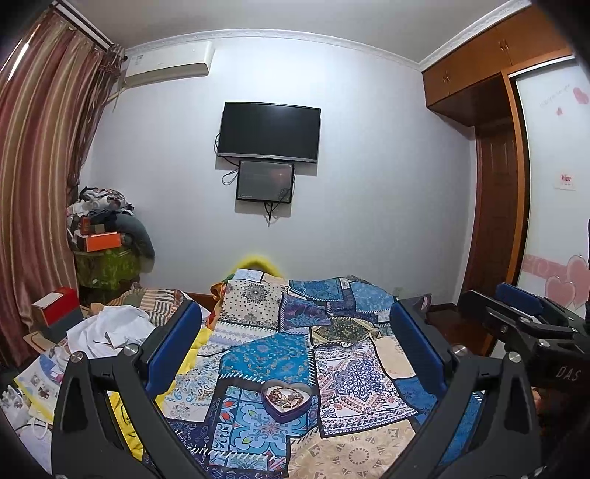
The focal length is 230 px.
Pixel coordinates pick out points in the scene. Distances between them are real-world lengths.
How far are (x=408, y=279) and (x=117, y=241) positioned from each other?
95.05 inches

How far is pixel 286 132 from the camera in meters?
1.533

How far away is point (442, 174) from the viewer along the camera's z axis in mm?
1789

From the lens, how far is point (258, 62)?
1470 millimetres

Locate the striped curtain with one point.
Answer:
[33, 184]

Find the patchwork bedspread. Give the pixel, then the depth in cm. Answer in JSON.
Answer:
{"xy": [343, 379], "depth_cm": 40.4}

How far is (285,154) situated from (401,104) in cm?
121.2

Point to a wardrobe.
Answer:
[494, 206]

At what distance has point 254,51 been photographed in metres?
1.445

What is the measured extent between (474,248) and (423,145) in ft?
3.787

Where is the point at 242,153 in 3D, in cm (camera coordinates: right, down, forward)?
(-38.3, -60.1, 152.0)

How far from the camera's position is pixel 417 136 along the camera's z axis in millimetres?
1710

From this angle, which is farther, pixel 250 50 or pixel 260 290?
pixel 250 50

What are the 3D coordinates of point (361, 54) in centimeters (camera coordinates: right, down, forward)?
(61.7, -171.4, 153.6)

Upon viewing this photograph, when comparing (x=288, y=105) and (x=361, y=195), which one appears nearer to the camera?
(x=288, y=105)

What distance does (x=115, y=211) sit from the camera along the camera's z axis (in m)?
1.254

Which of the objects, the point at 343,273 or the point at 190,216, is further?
the point at 343,273

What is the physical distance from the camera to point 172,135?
1497 millimetres

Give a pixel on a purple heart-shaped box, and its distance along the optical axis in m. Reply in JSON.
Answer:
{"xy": [287, 399], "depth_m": 0.357}

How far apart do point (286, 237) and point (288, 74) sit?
4.464 feet

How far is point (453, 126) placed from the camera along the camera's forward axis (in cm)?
173.9

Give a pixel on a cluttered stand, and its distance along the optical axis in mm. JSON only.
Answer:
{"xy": [107, 254], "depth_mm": 1132}

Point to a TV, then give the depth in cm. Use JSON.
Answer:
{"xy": [269, 132], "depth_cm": 152.0}
